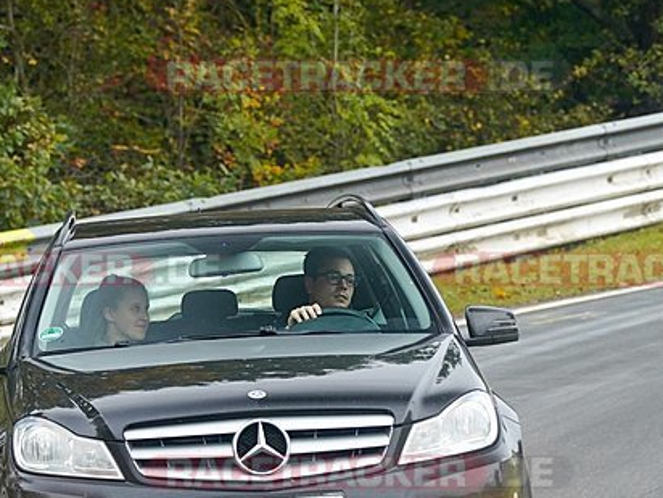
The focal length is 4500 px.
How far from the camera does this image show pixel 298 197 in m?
39.9

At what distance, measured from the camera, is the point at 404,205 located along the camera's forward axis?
129ft

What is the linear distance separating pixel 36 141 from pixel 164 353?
3031 centimetres

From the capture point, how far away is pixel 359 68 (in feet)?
176

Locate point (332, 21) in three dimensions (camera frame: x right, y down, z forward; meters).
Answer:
(0.01, -2.76, 54.73)

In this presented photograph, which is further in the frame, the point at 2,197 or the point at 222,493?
the point at 2,197

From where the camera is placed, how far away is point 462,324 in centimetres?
3321

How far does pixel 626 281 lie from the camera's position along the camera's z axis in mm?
38678

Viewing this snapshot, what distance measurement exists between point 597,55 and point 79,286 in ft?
127

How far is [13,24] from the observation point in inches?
2131

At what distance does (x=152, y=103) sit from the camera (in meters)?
55.4

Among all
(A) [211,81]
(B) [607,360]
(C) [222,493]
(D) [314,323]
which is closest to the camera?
(C) [222,493]

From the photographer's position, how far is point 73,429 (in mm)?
15645

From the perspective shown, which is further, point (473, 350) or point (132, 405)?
point (473, 350)

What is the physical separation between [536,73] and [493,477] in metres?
44.0

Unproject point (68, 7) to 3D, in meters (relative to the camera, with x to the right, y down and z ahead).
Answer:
(-3.20, -2.94, 54.84)

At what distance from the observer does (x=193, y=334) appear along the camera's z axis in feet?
58.1

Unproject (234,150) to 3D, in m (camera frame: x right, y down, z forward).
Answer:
(-1.13, -1.14, 52.37)

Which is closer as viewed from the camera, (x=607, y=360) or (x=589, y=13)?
(x=607, y=360)

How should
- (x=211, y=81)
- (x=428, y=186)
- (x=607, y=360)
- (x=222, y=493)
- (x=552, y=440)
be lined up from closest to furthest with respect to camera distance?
(x=222, y=493) < (x=552, y=440) < (x=607, y=360) < (x=428, y=186) < (x=211, y=81)

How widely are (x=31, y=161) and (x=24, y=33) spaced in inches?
352

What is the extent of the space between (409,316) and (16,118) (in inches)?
1220

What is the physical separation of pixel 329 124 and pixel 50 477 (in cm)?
3720
